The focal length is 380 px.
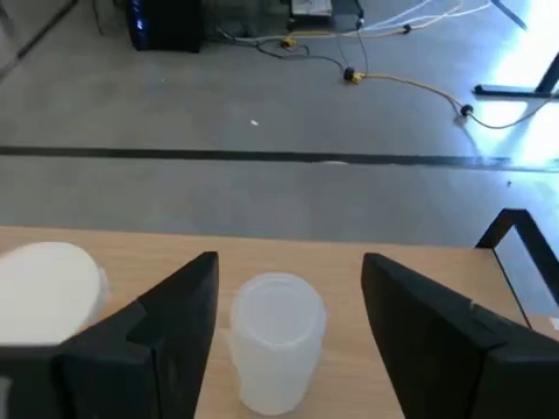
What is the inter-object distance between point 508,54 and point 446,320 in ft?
10.805

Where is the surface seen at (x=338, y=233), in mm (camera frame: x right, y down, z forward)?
(230, 94, 1512)

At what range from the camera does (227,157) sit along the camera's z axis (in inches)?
70.98

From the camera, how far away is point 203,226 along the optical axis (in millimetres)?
1489

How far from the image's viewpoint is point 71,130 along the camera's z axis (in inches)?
74.33

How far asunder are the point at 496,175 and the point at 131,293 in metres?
1.980

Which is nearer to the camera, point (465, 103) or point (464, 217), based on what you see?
point (464, 217)

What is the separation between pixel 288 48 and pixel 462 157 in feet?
4.773

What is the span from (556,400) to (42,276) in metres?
0.134

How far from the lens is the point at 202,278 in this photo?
0.086 metres

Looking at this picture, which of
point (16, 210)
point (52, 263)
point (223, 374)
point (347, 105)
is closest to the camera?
point (52, 263)

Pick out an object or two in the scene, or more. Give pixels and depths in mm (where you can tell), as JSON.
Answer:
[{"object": "clear bottle", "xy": [278, 339]}, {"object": "white cap", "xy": [29, 295], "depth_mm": 115}]

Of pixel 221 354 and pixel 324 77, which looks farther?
pixel 324 77

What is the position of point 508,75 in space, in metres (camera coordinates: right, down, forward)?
(1.483, -0.875, 2.517)

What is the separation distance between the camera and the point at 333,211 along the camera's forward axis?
5.228 feet

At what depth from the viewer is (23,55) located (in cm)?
245.3

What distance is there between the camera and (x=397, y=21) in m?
3.053

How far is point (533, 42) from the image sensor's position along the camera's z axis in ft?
9.500
